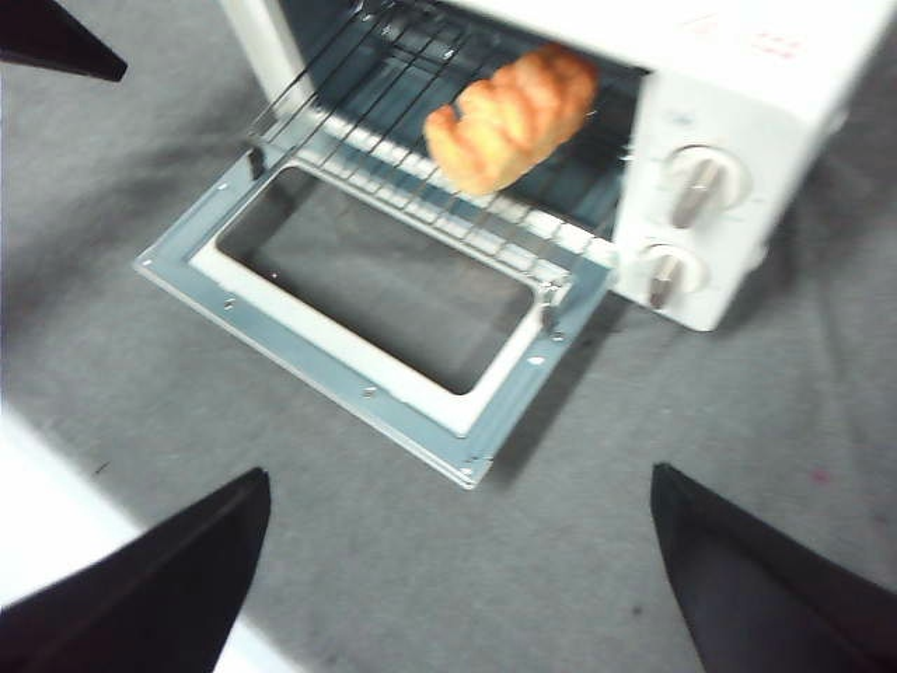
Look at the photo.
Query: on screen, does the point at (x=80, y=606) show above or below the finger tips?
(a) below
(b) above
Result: a
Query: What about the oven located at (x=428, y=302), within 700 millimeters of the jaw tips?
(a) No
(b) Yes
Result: b
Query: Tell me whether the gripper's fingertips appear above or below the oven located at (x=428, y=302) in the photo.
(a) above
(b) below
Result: b
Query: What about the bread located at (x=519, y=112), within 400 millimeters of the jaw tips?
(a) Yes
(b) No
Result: a
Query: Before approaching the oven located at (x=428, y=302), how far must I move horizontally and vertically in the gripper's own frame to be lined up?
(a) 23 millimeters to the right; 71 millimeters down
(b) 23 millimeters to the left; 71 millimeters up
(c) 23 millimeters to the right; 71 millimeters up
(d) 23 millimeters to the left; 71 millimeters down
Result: d
